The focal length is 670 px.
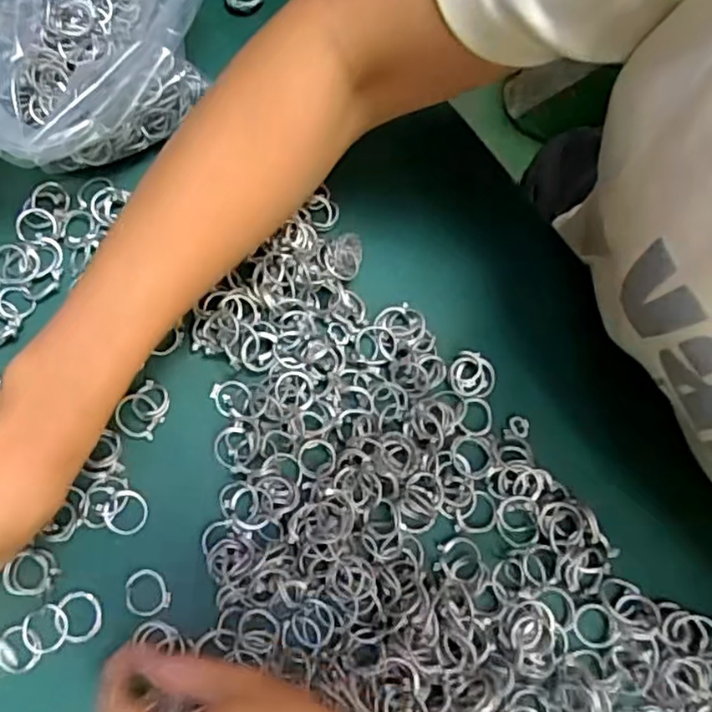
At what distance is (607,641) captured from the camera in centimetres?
34.6

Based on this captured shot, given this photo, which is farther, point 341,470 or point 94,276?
point 341,470

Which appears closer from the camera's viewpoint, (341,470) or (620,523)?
(341,470)

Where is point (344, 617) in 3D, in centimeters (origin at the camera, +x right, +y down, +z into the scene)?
(-0.8, 12.3, 32.6)

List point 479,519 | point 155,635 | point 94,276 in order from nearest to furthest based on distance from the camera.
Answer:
point 94,276, point 155,635, point 479,519

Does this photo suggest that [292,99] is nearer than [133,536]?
Yes

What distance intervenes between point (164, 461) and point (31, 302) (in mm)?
115

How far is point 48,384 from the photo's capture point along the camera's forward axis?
0.26 m

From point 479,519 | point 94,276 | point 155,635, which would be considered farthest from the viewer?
point 479,519

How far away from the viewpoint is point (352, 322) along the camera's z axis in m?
0.36

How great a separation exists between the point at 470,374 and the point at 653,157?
15.0cm

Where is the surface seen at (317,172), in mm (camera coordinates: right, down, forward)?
(-20, -88, 310)

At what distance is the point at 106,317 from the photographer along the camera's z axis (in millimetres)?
271

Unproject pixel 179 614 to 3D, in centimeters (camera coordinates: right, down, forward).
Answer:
(-8.8, 12.4, 32.2)

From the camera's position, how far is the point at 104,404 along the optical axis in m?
0.27

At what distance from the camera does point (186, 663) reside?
26.9cm

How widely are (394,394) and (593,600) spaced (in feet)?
0.45

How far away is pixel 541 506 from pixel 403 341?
108 mm

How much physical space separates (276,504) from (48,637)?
12.3 cm

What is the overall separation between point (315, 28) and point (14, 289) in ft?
0.70

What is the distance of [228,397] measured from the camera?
0.35 metres

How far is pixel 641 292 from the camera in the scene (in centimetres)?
27.1

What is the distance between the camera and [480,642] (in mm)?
335
